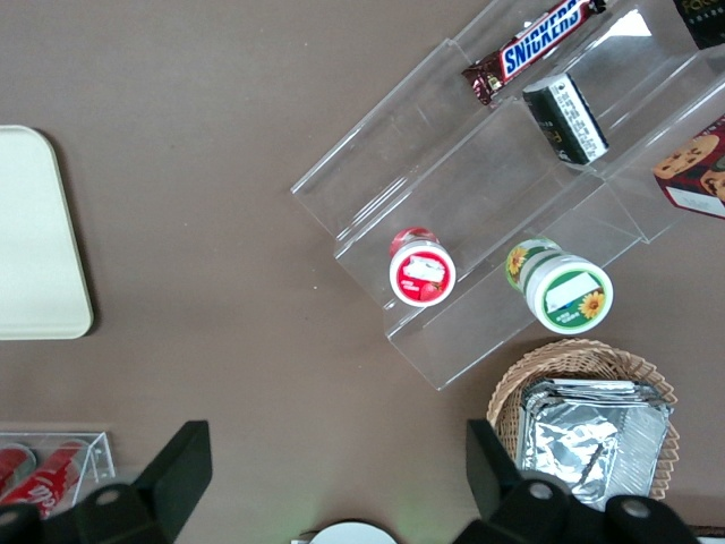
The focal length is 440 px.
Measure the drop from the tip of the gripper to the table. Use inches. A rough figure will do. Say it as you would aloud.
Fifteen inches.
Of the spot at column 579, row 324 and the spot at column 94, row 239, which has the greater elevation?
The spot at column 579, row 324.
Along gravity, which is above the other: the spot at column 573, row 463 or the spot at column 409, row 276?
The spot at column 409, row 276.
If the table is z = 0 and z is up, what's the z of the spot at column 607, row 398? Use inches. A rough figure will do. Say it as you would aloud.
Three inches.
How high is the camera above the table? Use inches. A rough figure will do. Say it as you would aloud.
Twenty inches.
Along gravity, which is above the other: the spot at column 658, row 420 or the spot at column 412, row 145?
The spot at column 658, row 420.
